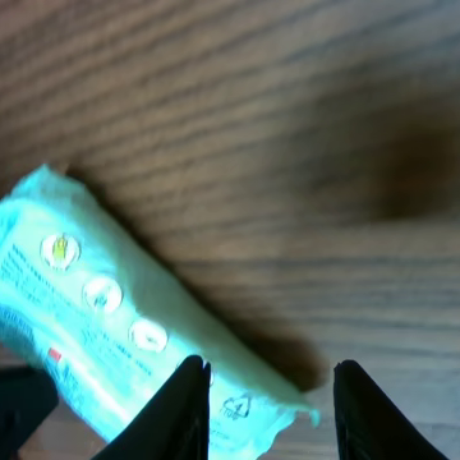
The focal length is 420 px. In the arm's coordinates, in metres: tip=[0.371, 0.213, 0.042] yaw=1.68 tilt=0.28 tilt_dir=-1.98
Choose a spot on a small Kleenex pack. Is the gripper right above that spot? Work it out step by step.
Small Kleenex pack: at (77, 299)
Where the gripper would land: (320, 292)
Gap right in the picture ≈ -0.077 m
Gap up in the picture ≈ -0.001 m
Picture right, in the arm's axes = (cos(yaw), sin(yaw)) = (cos(1.68), sin(1.68)) = (-0.109, 0.994)
Picture up, in the arm's axes = (-sin(yaw), cos(yaw)) = (-0.994, -0.109)
Move = gap right × picture right + gap up × picture up = -0.077 × (-0.109, 0.994) + (-0.001) × (-0.994, -0.109) = (0.009, -0.076) m
Goal = tip + move = (0.371, 0.213) + (0.009, -0.076) = (0.380, 0.137) m
Length of the move = √(0.009² + (-0.076)²) = 0.077 m
Lined up (within 0.02 m)? 0.077 ≥ 0.02, so no
